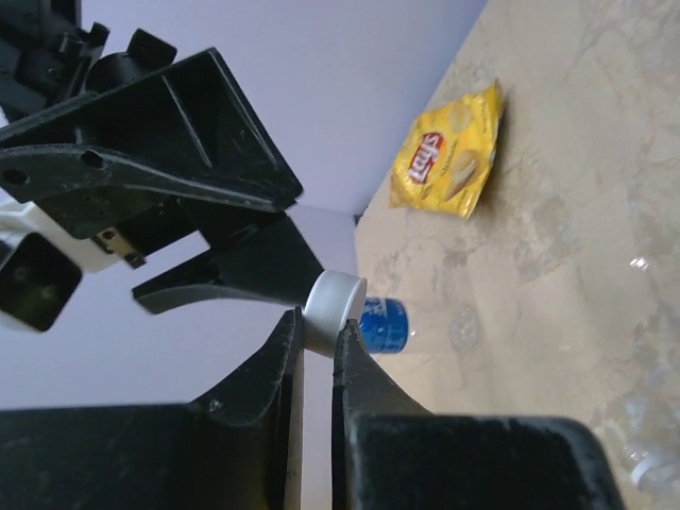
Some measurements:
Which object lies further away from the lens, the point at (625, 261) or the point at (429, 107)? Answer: The point at (429, 107)
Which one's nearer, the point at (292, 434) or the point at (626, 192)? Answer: The point at (292, 434)
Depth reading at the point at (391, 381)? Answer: 0.089 meters
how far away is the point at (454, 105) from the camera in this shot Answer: 0.574 meters
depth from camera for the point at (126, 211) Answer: 0.206 meters
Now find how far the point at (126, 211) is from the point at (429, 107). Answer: 0.588 meters
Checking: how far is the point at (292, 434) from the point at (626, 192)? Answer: 0.359 meters
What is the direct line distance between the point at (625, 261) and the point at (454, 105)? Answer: 0.332 meters
